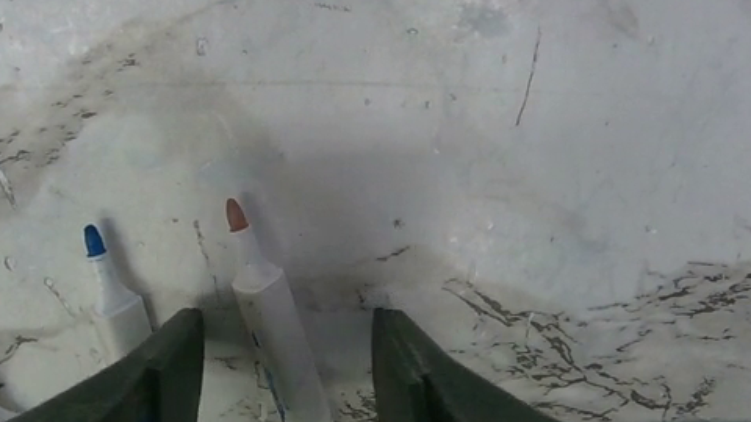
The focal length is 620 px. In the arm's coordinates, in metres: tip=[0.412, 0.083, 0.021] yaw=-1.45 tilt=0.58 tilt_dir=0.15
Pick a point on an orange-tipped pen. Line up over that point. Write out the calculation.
Orange-tipped pen: at (296, 418)
Spot straight below the gripper: (289, 316)
Gap right in the picture ≈ 0.001 m
Gap up in the picture ≈ -0.029 m
Picture right, in the arm's axes = (cos(yaw), sin(yaw)) = (cos(-1.45), sin(-1.45)) = (0.121, -0.993)
Picture up, in the arm's axes = (-sin(yaw), cos(yaw)) = (0.993, 0.121)
Move = gap right × picture right + gap up × picture up = 0.001 × (0.121, -0.993) + (-0.029) × (0.993, 0.121) = (-0.029, -0.005) m
Target = tip + move = (0.412, 0.083) + (-0.029, -0.005) = (0.383, 0.078) m
Distance to move = √((-0.029)² + (-0.005)²) = 0.029 m
Lined up before the move (within 0.02 m)? 0.029 ≥ 0.02, so no
